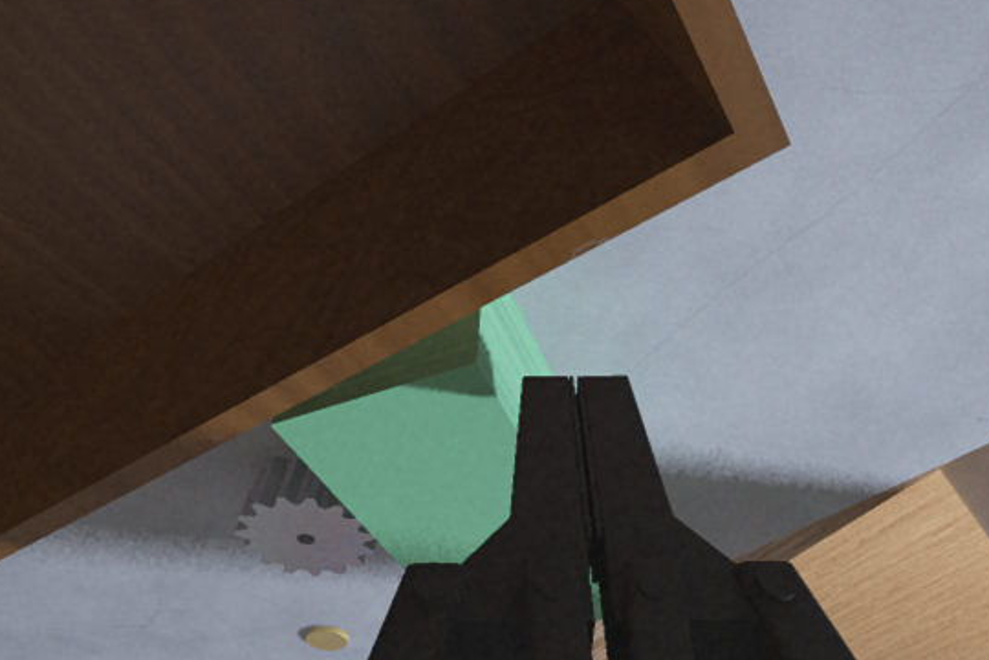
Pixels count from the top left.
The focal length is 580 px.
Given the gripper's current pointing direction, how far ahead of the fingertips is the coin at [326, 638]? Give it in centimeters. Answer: 4.9 centimeters
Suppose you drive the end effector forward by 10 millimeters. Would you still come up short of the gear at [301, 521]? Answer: yes
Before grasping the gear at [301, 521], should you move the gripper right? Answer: no
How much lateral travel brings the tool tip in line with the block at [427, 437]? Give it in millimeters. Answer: left by 29 millimeters
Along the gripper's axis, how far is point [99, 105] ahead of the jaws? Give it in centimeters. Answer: 4.4 centimeters
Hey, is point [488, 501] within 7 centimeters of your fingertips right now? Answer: yes
